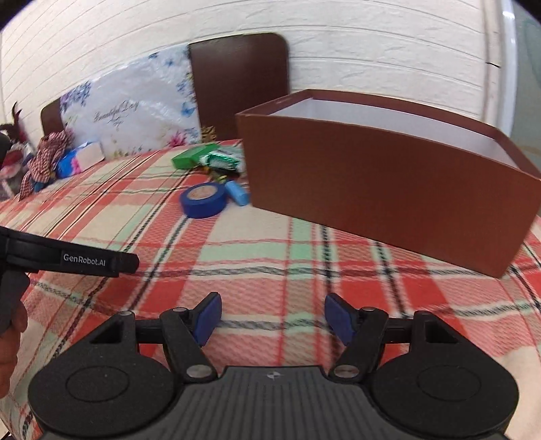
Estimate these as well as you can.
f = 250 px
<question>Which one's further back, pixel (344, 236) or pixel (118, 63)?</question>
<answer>pixel (118, 63)</answer>
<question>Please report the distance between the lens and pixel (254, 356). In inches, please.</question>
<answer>around 5.1 in</answer>
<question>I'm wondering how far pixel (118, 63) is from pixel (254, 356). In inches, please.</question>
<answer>around 27.5 in</answer>
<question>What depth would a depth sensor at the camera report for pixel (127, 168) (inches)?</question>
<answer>around 17.2 in</answer>
